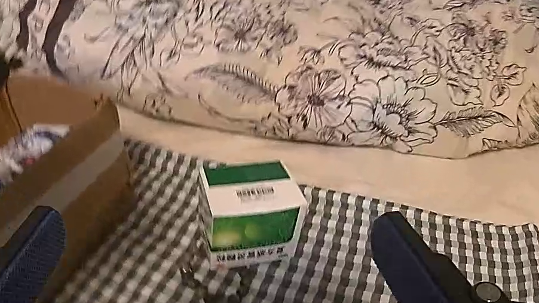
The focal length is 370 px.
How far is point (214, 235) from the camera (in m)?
0.32
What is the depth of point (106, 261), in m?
0.37
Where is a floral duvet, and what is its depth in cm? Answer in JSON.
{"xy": [271, 30], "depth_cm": 53.4}
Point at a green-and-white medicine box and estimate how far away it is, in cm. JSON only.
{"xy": [251, 205], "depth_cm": 32.5}
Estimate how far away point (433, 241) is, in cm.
34.6
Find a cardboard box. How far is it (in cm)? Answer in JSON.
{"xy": [82, 178], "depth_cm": 33.9}
